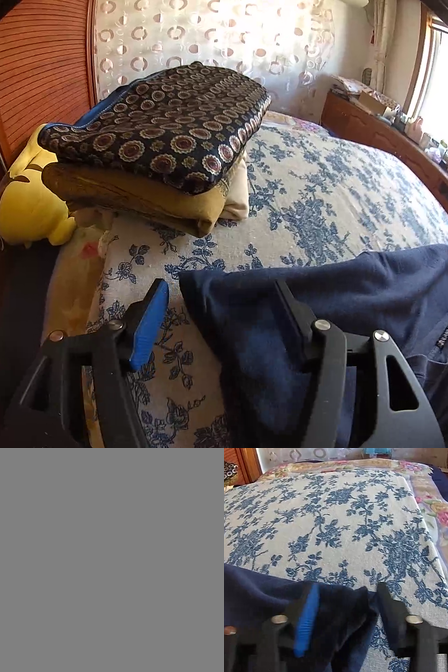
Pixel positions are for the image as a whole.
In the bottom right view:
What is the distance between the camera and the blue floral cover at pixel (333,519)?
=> 24.0 cm or so.
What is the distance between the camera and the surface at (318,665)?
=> 10.1 cm or so.
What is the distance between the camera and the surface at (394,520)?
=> 22.4 cm or so.
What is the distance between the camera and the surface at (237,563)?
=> 20.2 cm or so.
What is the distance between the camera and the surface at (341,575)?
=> 17.5 cm or so.
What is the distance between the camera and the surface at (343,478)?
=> 33.1 cm or so.
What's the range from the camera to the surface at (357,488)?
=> Depth: 29.6 cm.
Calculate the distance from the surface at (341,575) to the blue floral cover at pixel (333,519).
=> I get 9.8 cm.
